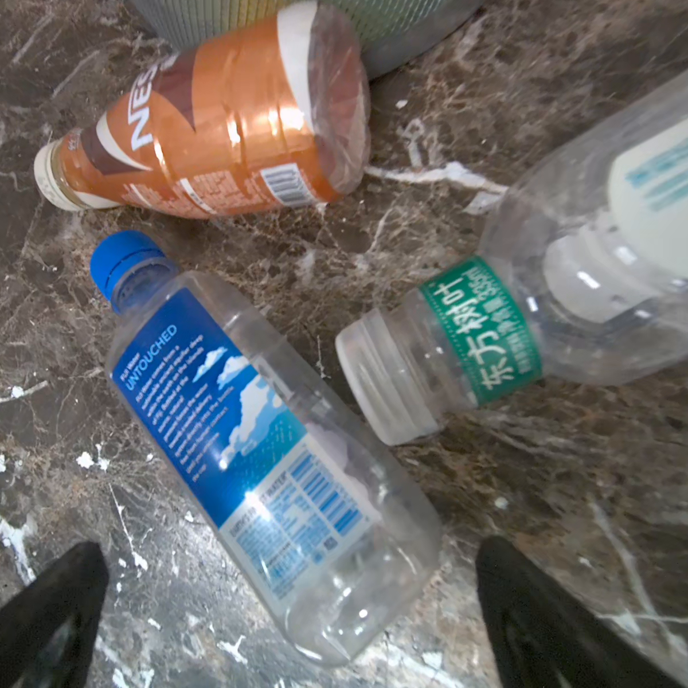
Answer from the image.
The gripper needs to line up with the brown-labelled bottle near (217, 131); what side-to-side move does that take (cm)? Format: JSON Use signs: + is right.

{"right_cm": -2.2}

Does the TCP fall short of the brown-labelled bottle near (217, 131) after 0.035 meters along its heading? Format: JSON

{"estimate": true}

